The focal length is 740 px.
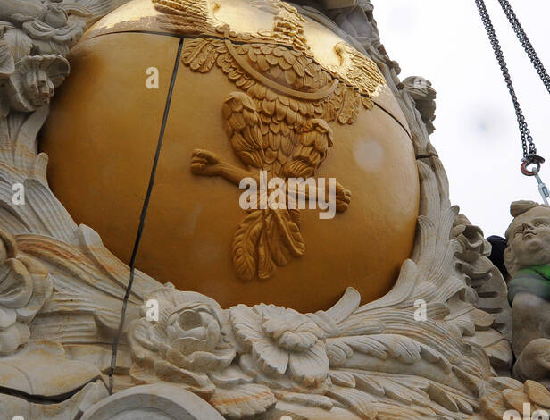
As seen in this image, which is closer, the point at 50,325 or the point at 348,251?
the point at 50,325

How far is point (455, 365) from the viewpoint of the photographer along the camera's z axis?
3185 mm

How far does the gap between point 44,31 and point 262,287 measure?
4.92ft

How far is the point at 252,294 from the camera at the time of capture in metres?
3.11

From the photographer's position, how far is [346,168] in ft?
11.3

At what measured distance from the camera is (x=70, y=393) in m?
2.25

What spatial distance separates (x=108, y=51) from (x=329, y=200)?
1.24m

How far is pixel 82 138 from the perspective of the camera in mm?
3222

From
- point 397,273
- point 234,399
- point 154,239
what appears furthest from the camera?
point 397,273

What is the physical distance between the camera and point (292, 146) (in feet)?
10.8

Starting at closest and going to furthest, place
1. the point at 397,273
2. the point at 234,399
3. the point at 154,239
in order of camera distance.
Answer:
the point at 234,399
the point at 154,239
the point at 397,273

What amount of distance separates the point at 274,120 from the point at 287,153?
162 mm

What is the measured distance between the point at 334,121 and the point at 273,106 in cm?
34

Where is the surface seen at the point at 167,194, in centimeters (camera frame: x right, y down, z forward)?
(-45, -6, 308)

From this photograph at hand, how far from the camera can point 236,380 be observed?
2.51 metres

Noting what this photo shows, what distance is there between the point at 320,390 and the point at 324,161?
113 cm

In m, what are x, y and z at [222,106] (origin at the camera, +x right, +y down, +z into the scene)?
(-0.23, -0.45, 3.28)

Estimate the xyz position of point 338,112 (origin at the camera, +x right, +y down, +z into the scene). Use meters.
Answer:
(0.31, -0.47, 3.55)

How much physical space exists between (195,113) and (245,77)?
1.02 feet

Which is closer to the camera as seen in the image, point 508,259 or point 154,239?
point 154,239

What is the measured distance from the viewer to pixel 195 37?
346cm

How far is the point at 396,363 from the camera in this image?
306 cm

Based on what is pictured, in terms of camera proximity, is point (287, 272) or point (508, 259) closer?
point (287, 272)
